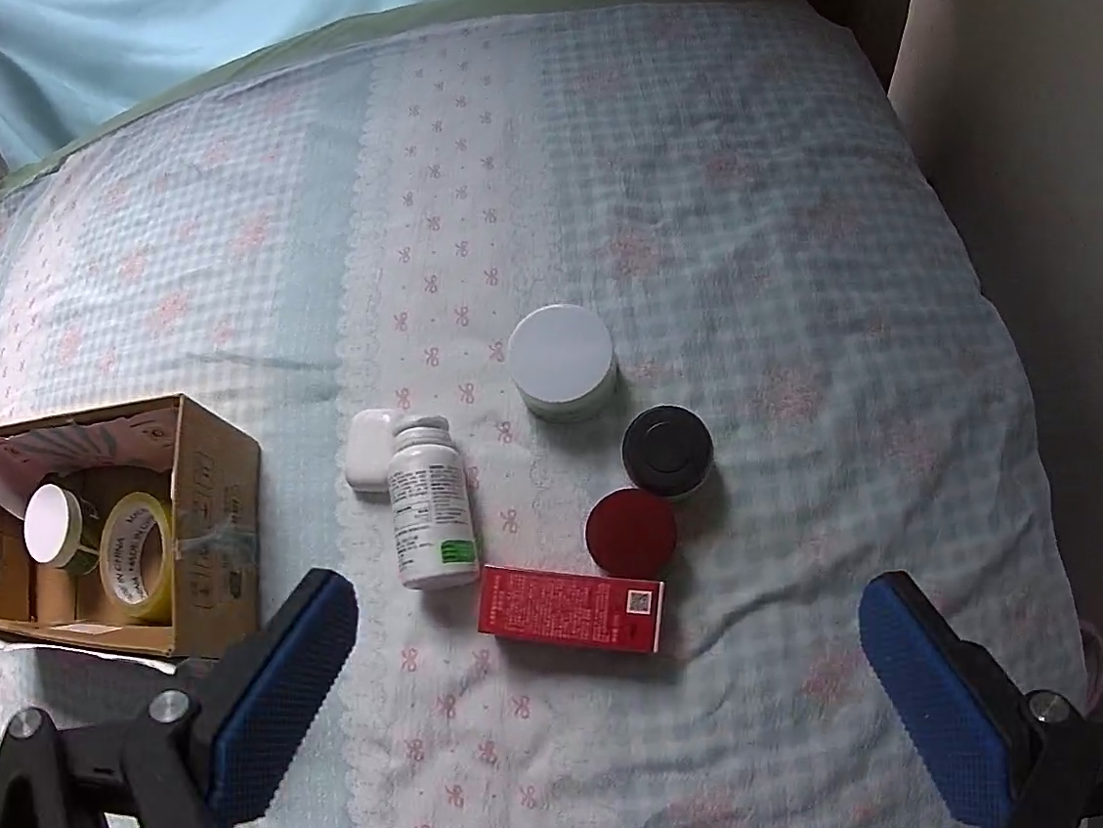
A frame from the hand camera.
To drag the red carton @ 544,606 across to the white round lid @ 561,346, does it go up or down in the image? up
The spot occupied by the white pill bottle @ 436,541 is where the white round lid @ 561,346 needs to end up; what move in the camera's left/right, up/down and forward/back directions gets it there? left 67 millimetres, down 109 millimetres and back 42 millimetres
Can you confirm whether the white round lid is narrower than 130 millimetres? yep
